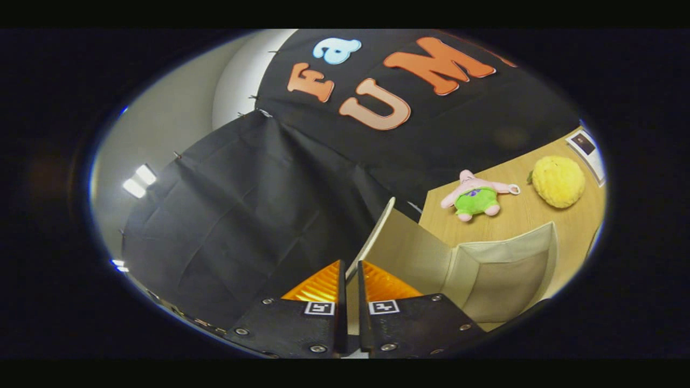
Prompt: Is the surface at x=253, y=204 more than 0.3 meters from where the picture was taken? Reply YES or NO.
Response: YES.

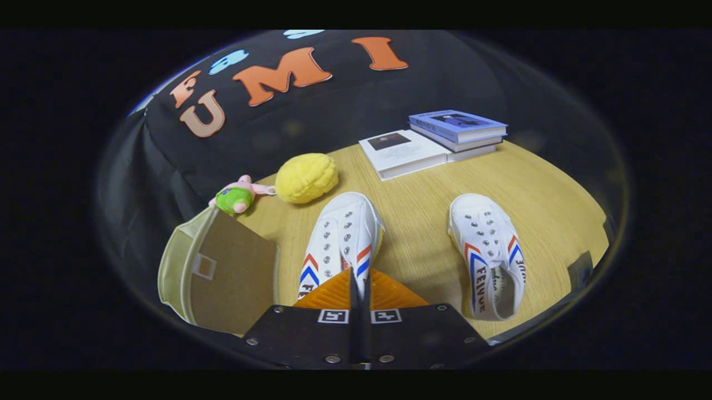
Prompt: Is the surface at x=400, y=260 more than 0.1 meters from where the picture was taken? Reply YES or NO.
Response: YES.

